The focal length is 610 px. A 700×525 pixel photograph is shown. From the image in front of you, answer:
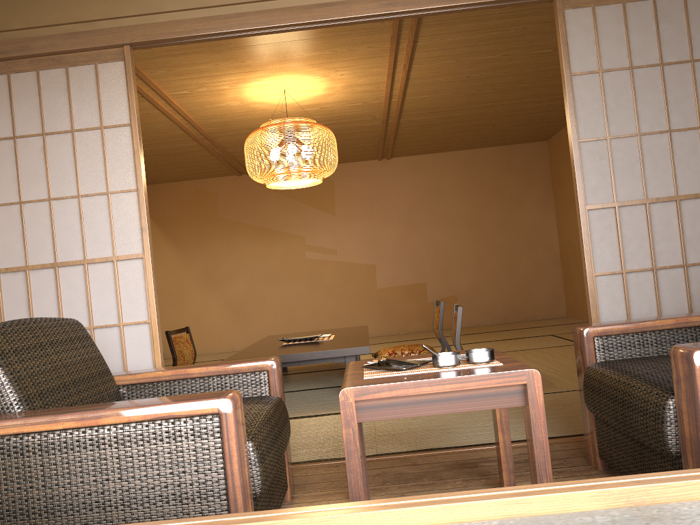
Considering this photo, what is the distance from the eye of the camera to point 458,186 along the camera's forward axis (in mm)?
8580

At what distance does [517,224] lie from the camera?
28.1 feet

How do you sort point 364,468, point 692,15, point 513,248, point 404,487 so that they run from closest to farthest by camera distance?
point 364,468 < point 404,487 < point 692,15 < point 513,248

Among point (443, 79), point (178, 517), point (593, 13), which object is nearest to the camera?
point (178, 517)

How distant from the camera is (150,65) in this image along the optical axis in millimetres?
4390

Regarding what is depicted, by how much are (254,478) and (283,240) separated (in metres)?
7.12

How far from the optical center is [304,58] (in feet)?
14.9

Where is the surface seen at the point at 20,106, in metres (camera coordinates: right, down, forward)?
(-2.06, -1.05, 3.78)

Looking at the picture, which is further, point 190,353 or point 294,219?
point 294,219

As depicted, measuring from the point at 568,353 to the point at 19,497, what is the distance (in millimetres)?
4531

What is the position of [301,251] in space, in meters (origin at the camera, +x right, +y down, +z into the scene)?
(-0.69, -0.32, 8.62)

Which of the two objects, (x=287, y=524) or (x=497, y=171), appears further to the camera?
(x=497, y=171)

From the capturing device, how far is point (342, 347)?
13.4 feet

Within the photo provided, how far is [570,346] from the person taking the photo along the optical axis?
5.51 metres

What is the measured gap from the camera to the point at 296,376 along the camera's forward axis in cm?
548

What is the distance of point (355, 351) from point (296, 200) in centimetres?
495

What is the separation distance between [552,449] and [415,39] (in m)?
3.11

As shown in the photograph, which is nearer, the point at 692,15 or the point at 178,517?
the point at 178,517

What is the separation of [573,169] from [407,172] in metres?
6.02

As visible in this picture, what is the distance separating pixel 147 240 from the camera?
2.68 metres

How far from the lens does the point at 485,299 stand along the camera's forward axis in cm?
855

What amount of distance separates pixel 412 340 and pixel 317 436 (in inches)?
175

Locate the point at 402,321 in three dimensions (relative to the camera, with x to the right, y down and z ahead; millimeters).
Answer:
(739, 664, 8568)
